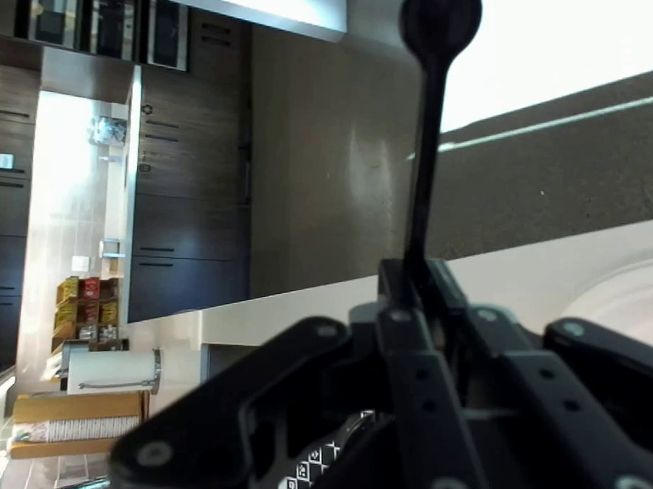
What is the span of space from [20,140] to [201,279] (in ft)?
5.602

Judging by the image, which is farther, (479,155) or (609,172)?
(479,155)

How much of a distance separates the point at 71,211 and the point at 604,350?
424.3 centimetres

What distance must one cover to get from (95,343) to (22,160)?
1.543 metres

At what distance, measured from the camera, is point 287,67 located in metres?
3.659

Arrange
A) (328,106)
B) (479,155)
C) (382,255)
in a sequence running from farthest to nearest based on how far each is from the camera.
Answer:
(328,106)
(382,255)
(479,155)

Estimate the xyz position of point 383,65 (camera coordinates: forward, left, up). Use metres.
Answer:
(2.539, -0.273, 0.867)

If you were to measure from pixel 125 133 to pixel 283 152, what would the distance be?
1.417 meters

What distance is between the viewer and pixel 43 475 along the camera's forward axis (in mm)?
1975

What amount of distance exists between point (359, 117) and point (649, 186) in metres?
1.568

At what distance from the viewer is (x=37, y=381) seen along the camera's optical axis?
3497 mm

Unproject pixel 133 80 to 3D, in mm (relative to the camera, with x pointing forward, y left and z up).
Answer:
(3975, 1476, 1261)

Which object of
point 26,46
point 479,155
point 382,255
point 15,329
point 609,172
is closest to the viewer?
point 609,172

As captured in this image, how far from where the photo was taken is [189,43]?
161.65 inches

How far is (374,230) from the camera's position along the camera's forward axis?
247.5 centimetres

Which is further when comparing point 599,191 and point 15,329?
point 15,329

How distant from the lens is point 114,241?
12.649ft

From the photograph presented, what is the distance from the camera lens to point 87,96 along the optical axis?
13.728ft

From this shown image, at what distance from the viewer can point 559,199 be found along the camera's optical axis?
5.252 feet

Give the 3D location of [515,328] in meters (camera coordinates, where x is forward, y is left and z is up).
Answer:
(0.125, -0.045, -0.020)

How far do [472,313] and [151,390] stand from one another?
2.064 m

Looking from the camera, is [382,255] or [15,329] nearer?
[382,255]

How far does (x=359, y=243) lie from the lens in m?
2.586
